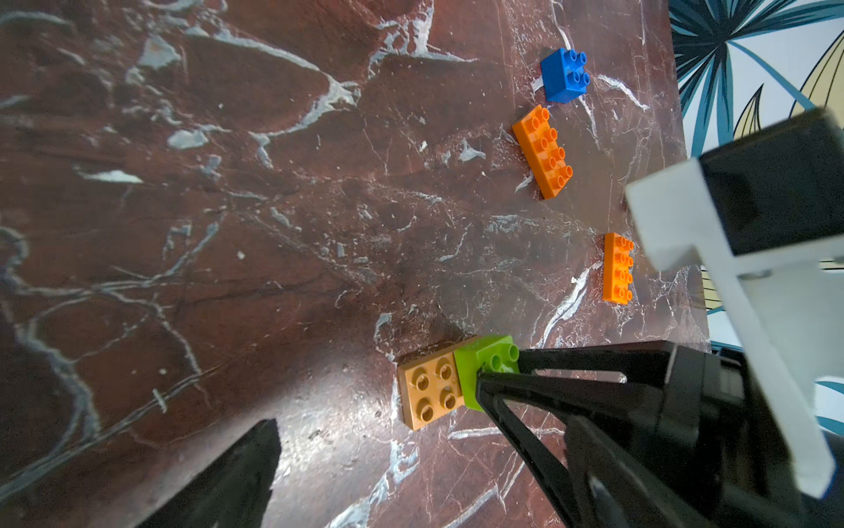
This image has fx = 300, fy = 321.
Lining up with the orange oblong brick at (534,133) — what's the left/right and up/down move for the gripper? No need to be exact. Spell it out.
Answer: nine centimetres right, seven centimetres up
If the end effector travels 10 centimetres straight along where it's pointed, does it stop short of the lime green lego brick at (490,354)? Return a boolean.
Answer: false
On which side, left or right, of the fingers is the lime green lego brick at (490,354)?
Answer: right
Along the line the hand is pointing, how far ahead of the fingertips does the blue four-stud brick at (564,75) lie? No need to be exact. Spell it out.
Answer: twenty-two centimetres
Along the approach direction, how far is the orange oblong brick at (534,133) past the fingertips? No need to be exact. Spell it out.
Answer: nineteen centimetres
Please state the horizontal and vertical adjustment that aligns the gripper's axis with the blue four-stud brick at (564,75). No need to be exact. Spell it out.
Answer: twelve centimetres right, eleven centimetres up
